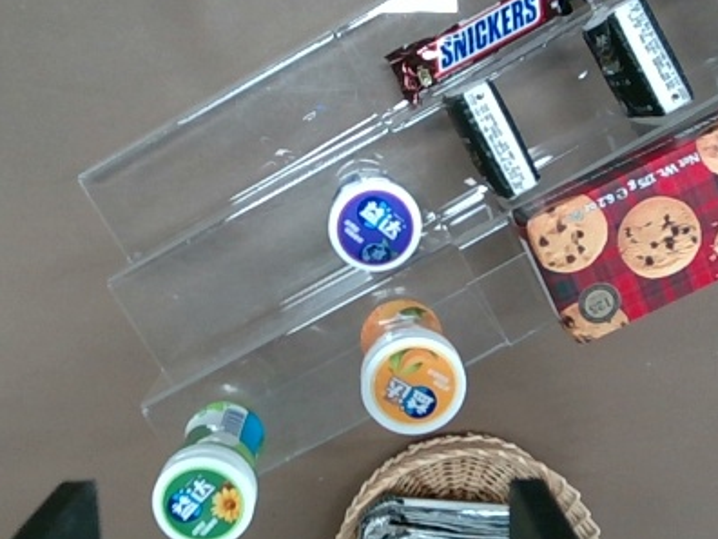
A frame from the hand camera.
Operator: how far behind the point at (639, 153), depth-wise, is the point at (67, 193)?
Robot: 16.4 cm.
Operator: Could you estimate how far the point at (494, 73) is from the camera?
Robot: 43.8 cm.
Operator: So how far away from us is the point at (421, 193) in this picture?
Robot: 56.3 cm.
